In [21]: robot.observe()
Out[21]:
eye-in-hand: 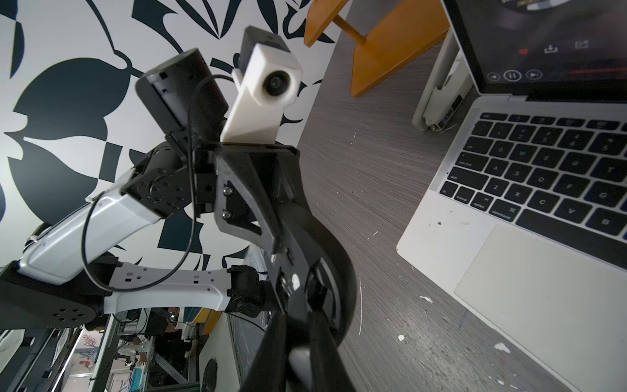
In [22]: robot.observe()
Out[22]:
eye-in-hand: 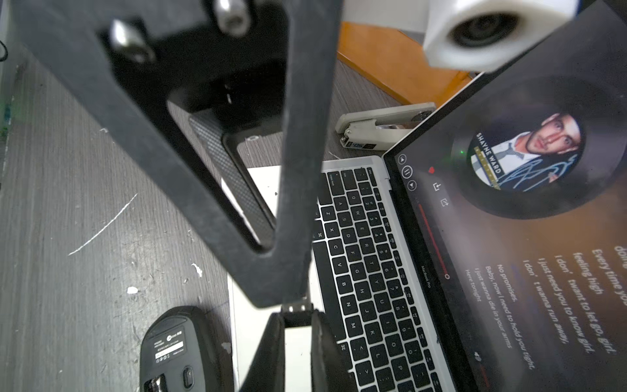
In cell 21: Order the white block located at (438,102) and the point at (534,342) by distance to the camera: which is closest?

point at (534,342)

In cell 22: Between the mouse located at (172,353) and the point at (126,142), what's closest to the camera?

point at (126,142)

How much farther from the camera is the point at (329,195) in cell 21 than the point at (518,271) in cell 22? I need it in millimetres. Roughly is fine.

317

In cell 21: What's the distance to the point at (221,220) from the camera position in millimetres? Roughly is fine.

184

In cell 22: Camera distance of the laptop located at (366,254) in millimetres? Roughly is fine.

254

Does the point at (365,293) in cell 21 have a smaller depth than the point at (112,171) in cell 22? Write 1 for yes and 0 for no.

0

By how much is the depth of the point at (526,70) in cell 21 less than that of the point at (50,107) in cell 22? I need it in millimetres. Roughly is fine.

58

